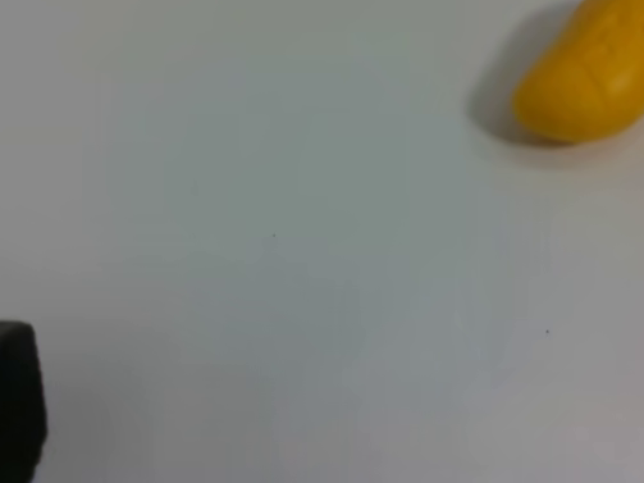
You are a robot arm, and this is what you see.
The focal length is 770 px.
Range to the mango at pixel <610, 59>?
=> 38.5 cm
If I wanted my jaws lined up with the mango at pixel <610, 59>, how far would I slide sideways?
=> 13.4 cm to the right
